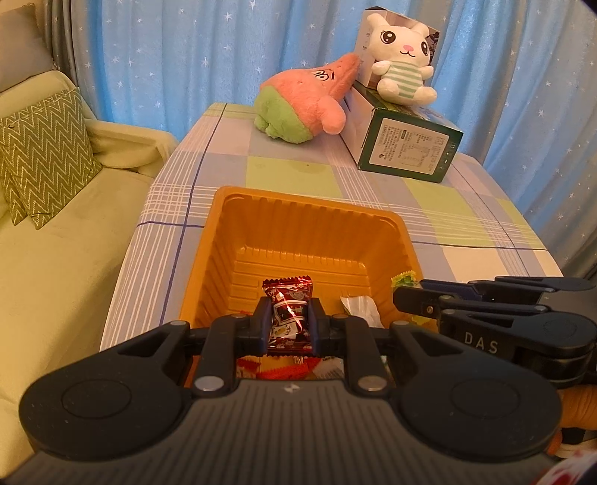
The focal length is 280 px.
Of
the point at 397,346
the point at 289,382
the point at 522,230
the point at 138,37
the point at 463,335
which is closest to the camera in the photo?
the point at 289,382

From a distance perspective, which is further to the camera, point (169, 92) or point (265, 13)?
point (169, 92)

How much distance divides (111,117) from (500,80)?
4.795ft

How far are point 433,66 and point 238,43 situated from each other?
55.6cm

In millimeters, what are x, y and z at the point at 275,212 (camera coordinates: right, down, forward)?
(-18, -25, 301)

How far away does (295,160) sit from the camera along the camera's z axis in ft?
1.56

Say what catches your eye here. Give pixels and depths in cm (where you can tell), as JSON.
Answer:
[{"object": "pink-green plush", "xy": [302, 108], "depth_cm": 46.2}, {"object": "green box", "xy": [407, 149], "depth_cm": 47.0}, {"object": "white plush bunny", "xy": [401, 71], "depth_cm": 39.9}, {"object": "orange plastic tray", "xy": [224, 239], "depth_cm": 27.1}, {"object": "white-green packet", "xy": [360, 306], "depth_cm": 26.8}, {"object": "pale green sofa", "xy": [49, 239]}]

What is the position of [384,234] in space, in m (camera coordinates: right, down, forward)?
(0.109, -0.001, 0.315)

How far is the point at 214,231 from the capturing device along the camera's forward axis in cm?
24.6

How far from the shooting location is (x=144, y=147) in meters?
0.86

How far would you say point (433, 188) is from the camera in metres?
0.51

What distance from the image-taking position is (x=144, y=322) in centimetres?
23.5

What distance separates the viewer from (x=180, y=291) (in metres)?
0.27

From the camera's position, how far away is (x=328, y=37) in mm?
647

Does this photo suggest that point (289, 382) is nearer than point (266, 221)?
Yes

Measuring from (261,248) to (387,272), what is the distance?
147mm

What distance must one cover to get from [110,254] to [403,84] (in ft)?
2.69

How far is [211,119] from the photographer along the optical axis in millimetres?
554
